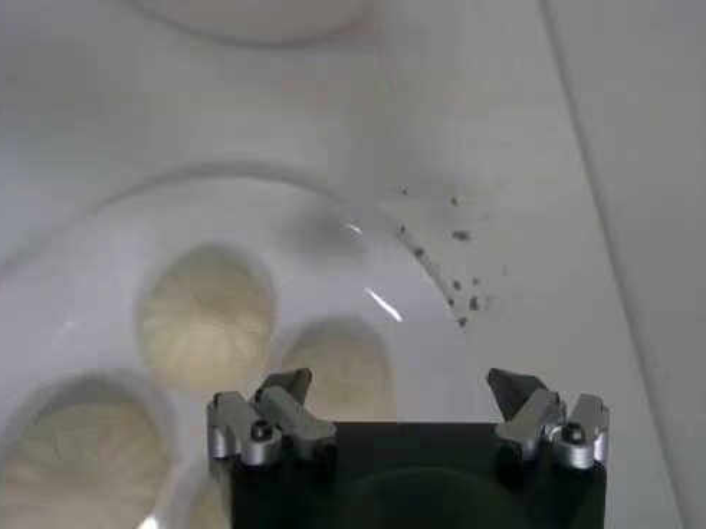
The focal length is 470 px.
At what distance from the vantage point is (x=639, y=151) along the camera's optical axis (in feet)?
1.232

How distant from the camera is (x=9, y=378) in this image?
271mm

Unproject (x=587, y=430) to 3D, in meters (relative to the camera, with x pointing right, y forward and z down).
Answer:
(0.075, 0.145, 0.053)

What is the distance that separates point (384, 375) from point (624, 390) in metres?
0.218

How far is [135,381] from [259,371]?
7.4 centimetres

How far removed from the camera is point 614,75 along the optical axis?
0.391m

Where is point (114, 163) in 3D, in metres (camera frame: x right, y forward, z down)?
(-0.161, 0.326, -0.068)

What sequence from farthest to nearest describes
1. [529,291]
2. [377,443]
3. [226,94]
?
1. [529,291]
2. [226,94]
3. [377,443]

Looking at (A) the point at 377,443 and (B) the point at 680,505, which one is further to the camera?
(B) the point at 680,505

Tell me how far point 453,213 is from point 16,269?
1.001 ft

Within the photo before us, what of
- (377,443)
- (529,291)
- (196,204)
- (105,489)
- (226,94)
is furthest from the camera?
(529,291)

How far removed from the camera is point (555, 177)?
0.419 m

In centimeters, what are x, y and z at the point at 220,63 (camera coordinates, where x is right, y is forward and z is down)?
(-9.9, 36.1, -15.1)

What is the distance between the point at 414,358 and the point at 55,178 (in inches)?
10.62

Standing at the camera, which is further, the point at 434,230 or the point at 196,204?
the point at 434,230

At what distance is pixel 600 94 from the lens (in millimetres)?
408

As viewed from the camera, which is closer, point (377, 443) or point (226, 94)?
point (377, 443)

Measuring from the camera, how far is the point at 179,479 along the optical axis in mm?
292

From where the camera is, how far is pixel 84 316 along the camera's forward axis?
0.291 meters

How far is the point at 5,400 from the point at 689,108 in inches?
19.09

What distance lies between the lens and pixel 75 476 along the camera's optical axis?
23.7cm

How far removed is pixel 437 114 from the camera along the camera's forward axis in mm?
401

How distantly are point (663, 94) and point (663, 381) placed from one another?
0.231 metres
